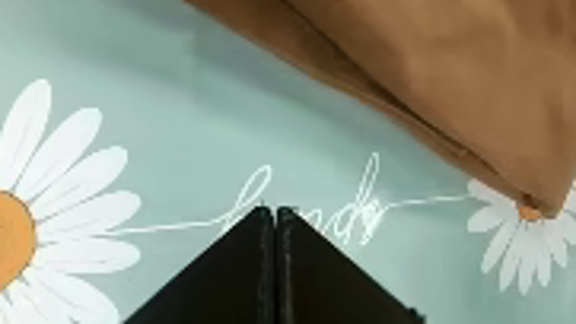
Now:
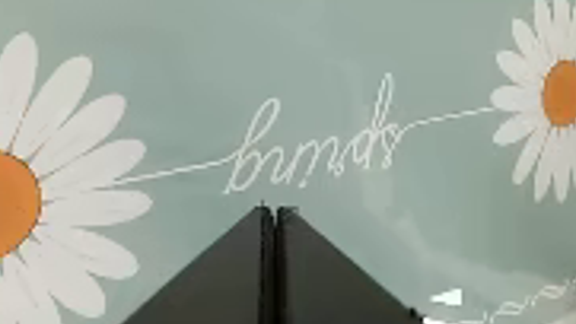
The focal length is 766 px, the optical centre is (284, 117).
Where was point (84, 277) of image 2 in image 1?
[65, 323]
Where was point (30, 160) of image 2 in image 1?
[30, 202]
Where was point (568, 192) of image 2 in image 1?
[531, 284]
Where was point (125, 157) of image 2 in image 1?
[121, 208]
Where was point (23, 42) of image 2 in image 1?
[40, 89]
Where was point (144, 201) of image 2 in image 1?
[133, 254]
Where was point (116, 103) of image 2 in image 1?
[118, 155]
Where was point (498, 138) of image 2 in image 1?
[470, 225]
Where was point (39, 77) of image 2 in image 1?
[50, 123]
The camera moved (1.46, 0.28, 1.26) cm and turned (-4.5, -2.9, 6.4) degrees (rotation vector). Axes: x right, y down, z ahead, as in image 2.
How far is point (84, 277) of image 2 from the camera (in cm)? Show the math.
Same point in image 1: (65, 323)
Lens distortion: small
With the camera's turn undone = (65, 323) rotated by (4.5, 2.9, -6.4) degrees = (130, 278)
Disparity in x = 130 − 84 = 46 px
Pixels from centre = 130 − 284 = -154 px
Depth = (focal length × move right − pixels from centre × move ahead) ÷ disparity = (766 × 1.46 − (-154) × 1.26) ÷ 46 = (1118.36 − (-194.04)) ÷ 46 = 1312.4 ÷ 46 = 28.5 cm
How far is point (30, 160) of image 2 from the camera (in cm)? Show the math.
Same point in image 1: (30, 202)
Lens distortion: small
With the camera's turn undone = (30, 202) rotated by (4.5, 2.9, -6.4) degrees = (81, 166)
Disparity in x = 81 − 30 = 51 px
Pixels from centre = 81 − 284 = -203 px
Depth = (focal length × move right − pixels from centre × move ahead) ÷ disparity = (766 × 1.46 − (-203) × 1.26) ÷ 51 = (1118.36 − (-255.78)) ÷ 51 = 1374.14 ÷ 51 = 26.9 cm
